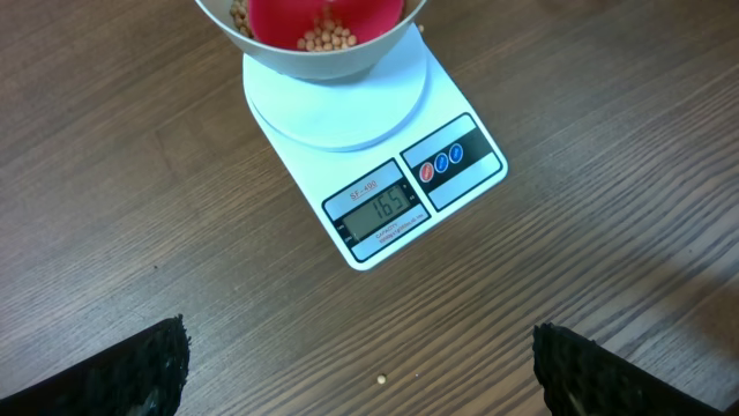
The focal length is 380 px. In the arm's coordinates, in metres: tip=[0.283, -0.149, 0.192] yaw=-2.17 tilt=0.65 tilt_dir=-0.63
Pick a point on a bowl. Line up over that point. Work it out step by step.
Bowl: pixel (308, 65)
Spot straight below the gripper: (363, 301)
Gap right in the image ≈ -0.033 m
Gap up in the image ≈ 0.139 m
Image right, in the arm's axes = (cos(yaw), sin(yaw)) = (cos(-2.17), sin(-2.17)) = (-0.564, -0.826)
Image up, in the arm's axes = (-sin(yaw), cos(yaw)) = (0.826, -0.564)
Move = gap right × image right + gap up × image up = -0.033 × (-0.564, -0.826) + 0.139 × (0.826, -0.564) = (0.133, -0.051) m
New position = tip + move = (0.283, -0.149) + (0.133, -0.051) = (0.416, -0.200) m
Distance to move = √(0.133² + (-0.051)²) = 0.142 m
Already lined up (within 0.02 m)? 0.142 ≥ 0.02, so no
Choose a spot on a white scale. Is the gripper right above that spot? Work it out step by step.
White scale: pixel (388, 150)
Spot straight below the gripper: (363, 301)
Gap right in the image ≈ 0.019 m
Gap up in the image ≈ 0.116 m
Image right, in the arm's axes = (cos(yaw), sin(yaw)) = (cos(-2.17), sin(-2.17)) = (-0.564, -0.826)
Image up, in the arm's axes = (-sin(yaw), cos(yaw)) = (0.826, -0.564)
Move = gap right × image right + gap up × image up = 0.019 × (-0.564, -0.826) + 0.116 × (0.826, -0.564) = (0.085, -0.081) m
New position = tip + move = (0.283, -0.149) + (0.085, -0.081) = (0.368, -0.230) m
Distance to move = √(0.085² + (-0.081)²) = 0.117 m
Lined up (within 0.02 m)? 0.117 ≥ 0.02, so no
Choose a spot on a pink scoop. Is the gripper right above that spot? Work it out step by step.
Pink scoop: pixel (281, 17)
Spot straight below the gripper: (363, 301)
Gap right in the image ≈ -0.060 m
Gap up in the image ≈ 0.195 m
Image right, in the arm's axes = (cos(yaw), sin(yaw)) = (cos(-2.17), sin(-2.17)) = (-0.564, -0.826)
Image up, in the arm's axes = (-sin(yaw), cos(yaw)) = (0.826, -0.564)
Move = gap right × image right + gap up × image up = -0.060 × (-0.564, -0.826) + 0.195 × (0.826, -0.564) = (0.195, -0.060) m
New position = tip + move = (0.283, -0.149) + (0.195, -0.060) = (0.478, -0.209) m
Distance to move = √(0.195² + (-0.060)²) = 0.204 m
Lined up (within 0.02 m)? 0.204 ≥ 0.02, so no
